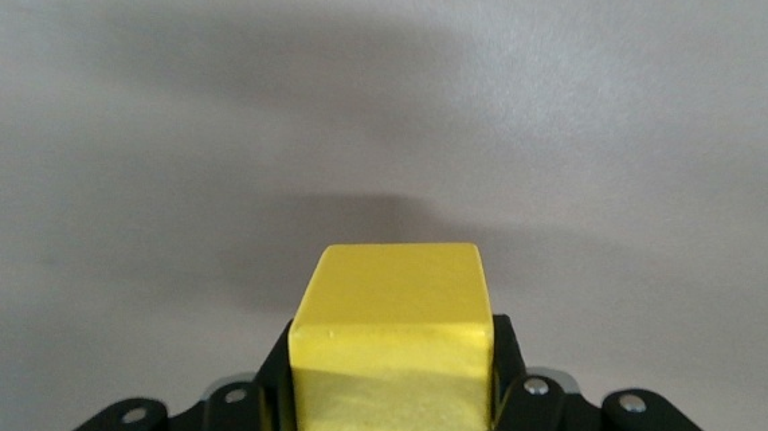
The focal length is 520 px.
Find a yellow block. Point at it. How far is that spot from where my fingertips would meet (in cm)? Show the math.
Where the fingertips would meet: pixel (398, 341), depth ≈ 16.4 cm
Yellow block: pixel (392, 325), depth ≈ 12.5 cm
Ahead = object depth - fingertip depth = 12.5 - 16.4 = -3.9 cm
Right of the fingertips ≈ 0.1 cm
Down from the fingertips ≈ -1.8 cm
Total distance = √(ahead² + right² + down²) = √((-3.9)² + 0.1² + (-1.8)²) = 4.3 cm
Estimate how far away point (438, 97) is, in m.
0.21
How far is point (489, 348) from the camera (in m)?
0.12
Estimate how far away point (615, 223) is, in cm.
22.5
